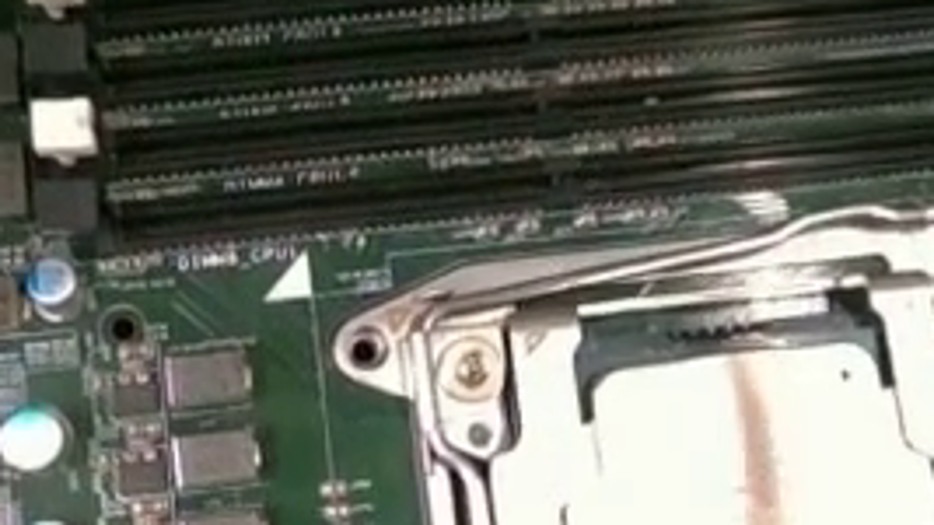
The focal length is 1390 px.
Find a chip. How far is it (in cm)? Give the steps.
Position in the image: (208, 376)
Edge pixels: (167, 383), (250, 371)
Apparent span = √((250 - 167)² + (383 - 371)²) = 84 px
Actual span ≈ 1.1 cm
Distance = focal length × actual span / apparent span = 1390 × 1.1 / 84 = 18.2 cm
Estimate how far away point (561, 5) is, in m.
0.20
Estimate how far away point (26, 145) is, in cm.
18.3
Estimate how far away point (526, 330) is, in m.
0.18
